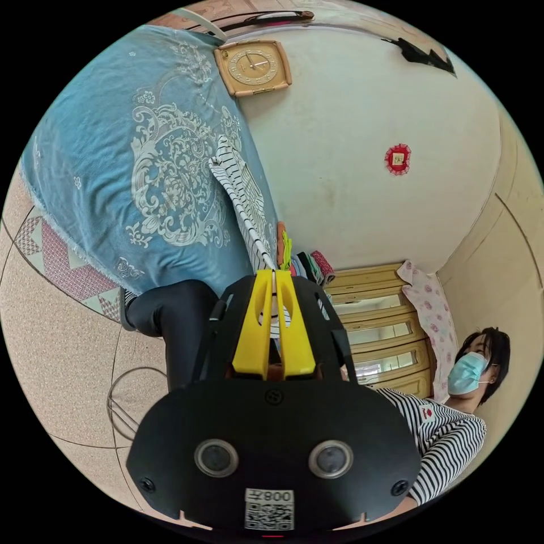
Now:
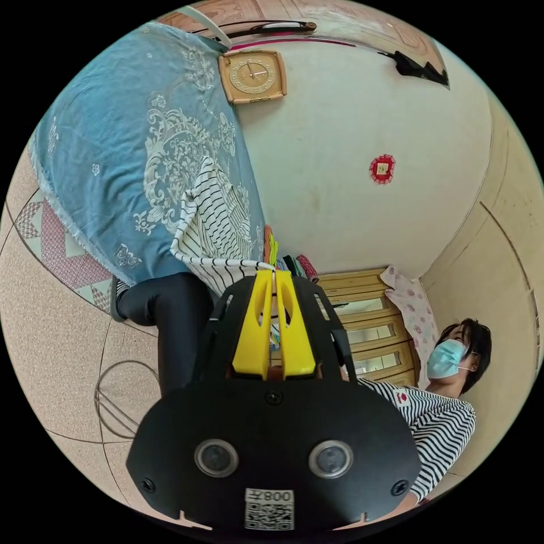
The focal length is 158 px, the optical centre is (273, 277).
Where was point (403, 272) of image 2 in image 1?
[420, 267]
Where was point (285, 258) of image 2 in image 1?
[299, 255]
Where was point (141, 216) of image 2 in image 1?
[134, 228]
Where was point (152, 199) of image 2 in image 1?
[144, 208]
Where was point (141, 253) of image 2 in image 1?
[142, 265]
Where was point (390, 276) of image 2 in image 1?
[407, 271]
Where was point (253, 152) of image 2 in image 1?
[261, 146]
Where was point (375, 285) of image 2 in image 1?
[392, 281]
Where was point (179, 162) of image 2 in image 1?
[176, 161]
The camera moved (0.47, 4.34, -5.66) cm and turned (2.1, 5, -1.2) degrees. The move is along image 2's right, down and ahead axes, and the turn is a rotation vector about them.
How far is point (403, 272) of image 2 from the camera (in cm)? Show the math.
Same point in image 1: (420, 267)
Lens distortion: too large to triangulate
Estimated depth ≈ 261.7 cm
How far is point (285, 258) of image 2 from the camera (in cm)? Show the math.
Same point in image 1: (299, 255)
Lens distortion: small
With the camera's turn undone = (299, 255) rotated by (-2.1, -5, 1.2) degrees = (285, 261)
Parallax in y = 261 − 258 = 3 px, too small to triangulate
Estimated depth ≈ 210.1 cm
